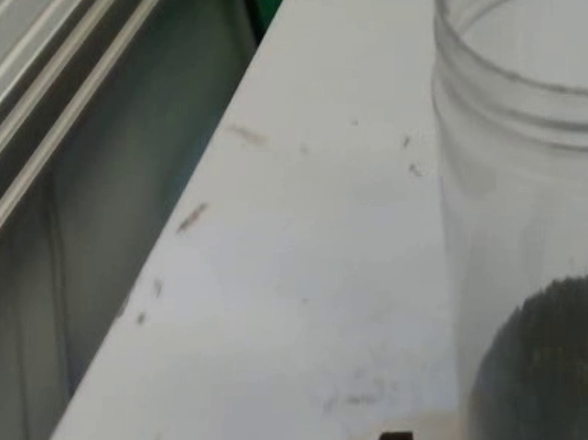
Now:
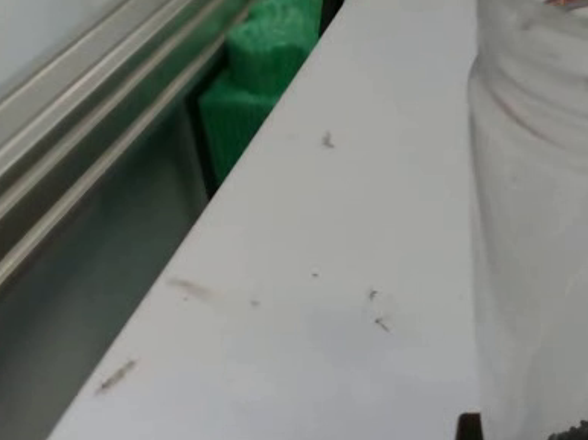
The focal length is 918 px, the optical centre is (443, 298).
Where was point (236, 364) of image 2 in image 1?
[291, 207]
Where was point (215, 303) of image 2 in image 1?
[269, 151]
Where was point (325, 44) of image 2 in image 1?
out of view
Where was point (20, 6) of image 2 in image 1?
out of view
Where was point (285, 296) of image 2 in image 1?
[330, 144]
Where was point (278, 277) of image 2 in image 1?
[322, 126]
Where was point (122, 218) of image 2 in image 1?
[170, 43]
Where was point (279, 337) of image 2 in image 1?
[326, 182]
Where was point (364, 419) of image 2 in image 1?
[401, 256]
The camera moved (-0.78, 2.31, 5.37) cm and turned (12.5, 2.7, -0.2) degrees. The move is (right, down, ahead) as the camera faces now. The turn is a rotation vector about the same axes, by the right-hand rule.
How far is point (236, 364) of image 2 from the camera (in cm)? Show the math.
In image 1: (291, 207)
Lens distortion: small
With the camera's turn undone = (291, 207) rotated by (-12.5, -2.7, 0.2) degrees = (246, 408)
Parallax in y = 408 - 364 = 44 px
Pixels from centre = 408 - 298 = 110 px
Depth = (focal length × move down - pixels from centre × move ahead) / parallax = (918 × 2.31 - 110 × 5.37) / 44 = (2120.58 - 590.7) / 44 = 1529.88 / 44 = 34.8 cm
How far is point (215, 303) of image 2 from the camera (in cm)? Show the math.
In image 1: (269, 151)
Lens distortion: small
With the camera's turn undone = (269, 151) rotated by (-12.5, -2.7, 0.2) degrees = (226, 351)
Parallax in y = 351 - 303 = 48 px
Pixels from centre = 351 - 298 = 53 px
Depth = (focal length × move down - pixels from centre × move ahead) / parallax = (918 × 2.31 - 53 × 5.37) / 48 = (2120.58 - 284.61) / 48 = 1835.97 / 48 = 38.2 cm
